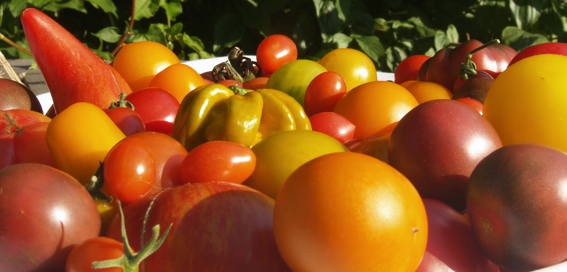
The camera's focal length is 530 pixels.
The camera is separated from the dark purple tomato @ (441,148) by 10 in.
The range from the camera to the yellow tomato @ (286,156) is 10 in.
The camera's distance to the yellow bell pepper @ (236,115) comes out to 11 in.
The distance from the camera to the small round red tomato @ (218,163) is 9 in.
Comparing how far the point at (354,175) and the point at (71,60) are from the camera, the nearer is the point at (354,175).
